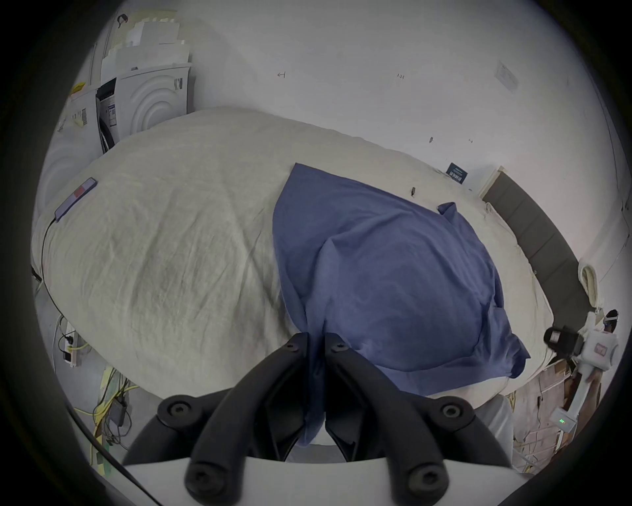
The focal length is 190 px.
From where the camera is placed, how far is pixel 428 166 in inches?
37.54

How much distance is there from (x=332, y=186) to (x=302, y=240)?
0.190m

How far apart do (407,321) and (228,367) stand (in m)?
0.242

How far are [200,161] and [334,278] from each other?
0.414m

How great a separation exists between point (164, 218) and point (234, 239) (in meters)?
0.142

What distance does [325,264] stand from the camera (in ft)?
0.835

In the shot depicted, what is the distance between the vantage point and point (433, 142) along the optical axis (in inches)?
35.27

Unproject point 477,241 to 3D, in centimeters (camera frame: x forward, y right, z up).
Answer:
(46.5, 52.8, 4.1)

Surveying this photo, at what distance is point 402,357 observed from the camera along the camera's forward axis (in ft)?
0.673

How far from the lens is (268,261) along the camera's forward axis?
0.825ft

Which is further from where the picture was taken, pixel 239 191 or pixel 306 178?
pixel 306 178

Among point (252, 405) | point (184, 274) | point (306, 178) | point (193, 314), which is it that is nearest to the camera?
point (252, 405)

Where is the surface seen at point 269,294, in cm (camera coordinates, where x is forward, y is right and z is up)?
(22.2, -5.8, -5.1)

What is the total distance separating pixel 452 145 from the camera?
871 millimetres

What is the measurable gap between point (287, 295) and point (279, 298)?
1.3 centimetres

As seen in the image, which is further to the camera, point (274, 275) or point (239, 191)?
point (239, 191)

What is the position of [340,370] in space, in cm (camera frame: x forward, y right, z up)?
(7.2, 1.1, -5.2)

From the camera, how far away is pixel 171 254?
212 mm

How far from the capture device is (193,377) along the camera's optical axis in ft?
0.456

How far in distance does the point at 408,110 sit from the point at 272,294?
3.965 ft

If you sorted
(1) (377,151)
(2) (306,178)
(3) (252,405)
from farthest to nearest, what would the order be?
(1) (377,151) > (2) (306,178) > (3) (252,405)

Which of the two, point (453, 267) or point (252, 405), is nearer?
point (252, 405)

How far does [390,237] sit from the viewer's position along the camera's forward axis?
1.133 feet
